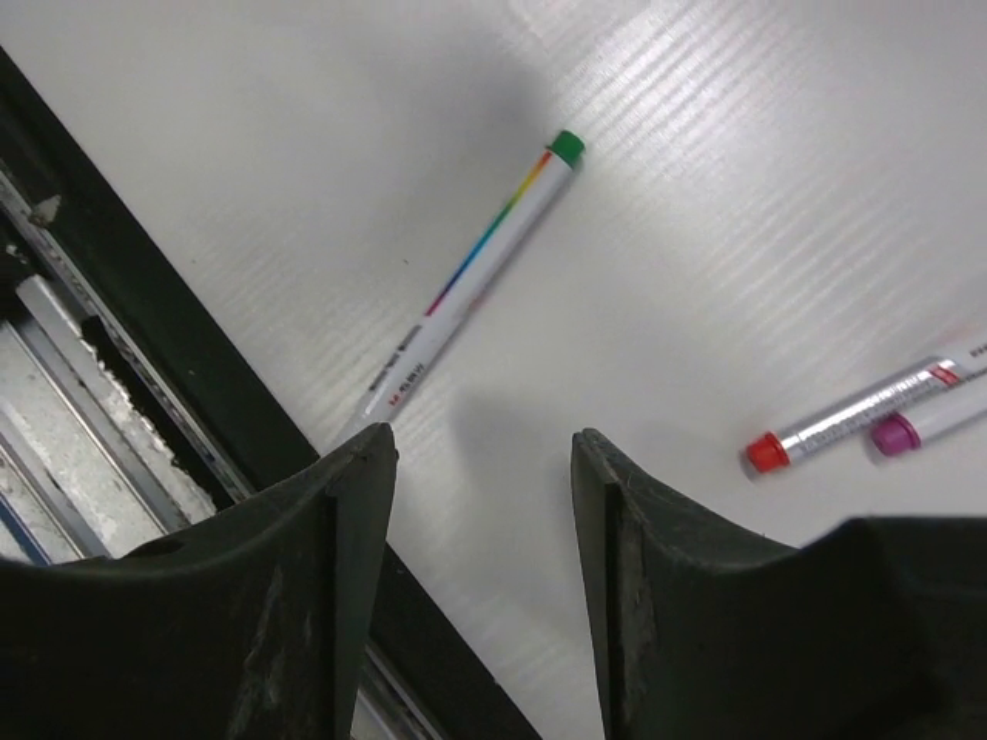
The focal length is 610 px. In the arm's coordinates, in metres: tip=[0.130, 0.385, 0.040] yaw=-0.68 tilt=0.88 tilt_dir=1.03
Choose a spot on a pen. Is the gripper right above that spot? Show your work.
Pen: at (420, 347)
Spot straight below the gripper: (510, 422)
Offset right in the picture ≈ -0.025 m
Offset up in the picture ≈ 0.021 m
Picture right, in the arm's axes = (cos(yaw), sin(yaw)) = (cos(-0.68), sin(-0.68)) = (0.778, -0.629)
Picture up, in the arm's axes = (-sin(yaw), cos(yaw)) = (0.629, 0.778)
Move = offset right × picture right + offset up × picture up = -0.025 × (0.778, -0.629) + 0.021 × (0.629, 0.778) = (-0.006, 0.032) m
New position = tip + move = (0.130, 0.385) + (-0.006, 0.032) = (0.124, 0.417) m
Length of the move = √((-0.006)² + 0.032²) = 0.033 m
Lined up (within 0.02 m)? 0.033 ≥ 0.02, so no
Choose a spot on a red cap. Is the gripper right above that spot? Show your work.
Red cap: at (765, 454)
Spot straight below the gripper: (510, 422)
Offset right in the picture ≈ 0.070 m
Offset up in the picture ≈ -0.007 m
Picture right, in the arm's axes = (cos(yaw), sin(yaw)) = (cos(-0.68), sin(-0.68)) = (0.778, -0.629)
Picture up, in the arm's axes = (-sin(yaw), cos(yaw)) = (0.629, 0.778)
Move = offset right × picture right + offset up × picture up = 0.070 × (0.778, -0.629) + (-0.007) × (0.629, 0.778) = (0.050, -0.049) m
New position = tip + move = (0.130, 0.385) + (0.050, -0.049) = (0.180, 0.336) m
Length of the move = √(0.050² + (-0.049)²) = 0.070 m
Lined up (within 0.02 m)? 0.070 ≥ 0.02, so no
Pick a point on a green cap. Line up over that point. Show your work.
Green cap: at (566, 147)
Spot straight below the gripper: (510, 422)
Offset right in the picture ≈ 0.017 m
Offset up in the picture ≈ 0.076 m
Picture right, in the arm's axes = (cos(yaw), sin(yaw)) = (cos(-0.68), sin(-0.68)) = (0.778, -0.629)
Picture up, in the arm's axes = (-sin(yaw), cos(yaw)) = (0.629, 0.778)
Move = offset right × picture right + offset up × picture up = 0.017 × (0.778, -0.629) + 0.076 × (0.629, 0.778) = (0.061, 0.048) m
New position = tip + move = (0.130, 0.385) + (0.061, 0.048) = (0.191, 0.433) m
Length of the move = √(0.061² + 0.048²) = 0.078 m
Lined up before the move (within 0.02 m)? 0.078 ≥ 0.02, so no
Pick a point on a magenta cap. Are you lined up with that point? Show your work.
Magenta cap: at (896, 438)
Spot straight below the gripper: (510, 422)
Offset right in the picture ≈ 0.103 m
Offset up in the picture ≈ -0.002 m
Picture right, in the arm's axes = (cos(yaw), sin(yaw)) = (cos(-0.68), sin(-0.68)) = (0.778, -0.629)
Picture up, in the arm's axes = (-sin(yaw), cos(yaw)) = (0.629, 0.778)
Move = offset right × picture right + offset up × picture up = 0.103 × (0.778, -0.629) + (-0.002) × (0.629, 0.778) = (0.079, -0.066) m
New position = tip + move = (0.130, 0.385) + (0.079, -0.066) = (0.209, 0.319) m
Length of the move = √(0.079² + (-0.066)²) = 0.103 m
Lined up (within 0.02 m)? 0.103 ≥ 0.02, so no
